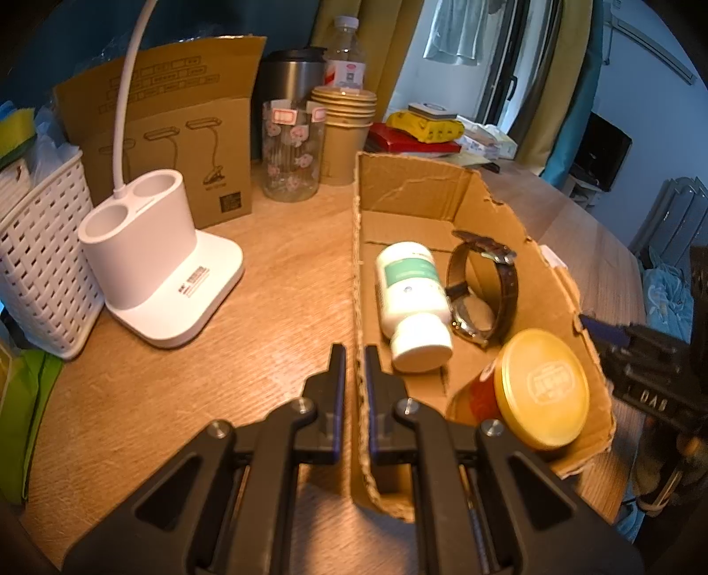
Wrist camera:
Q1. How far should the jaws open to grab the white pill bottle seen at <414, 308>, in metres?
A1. 0.041m.

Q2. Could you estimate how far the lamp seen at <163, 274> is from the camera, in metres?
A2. 0.161m.

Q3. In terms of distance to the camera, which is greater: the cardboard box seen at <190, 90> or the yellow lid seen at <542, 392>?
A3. The cardboard box.

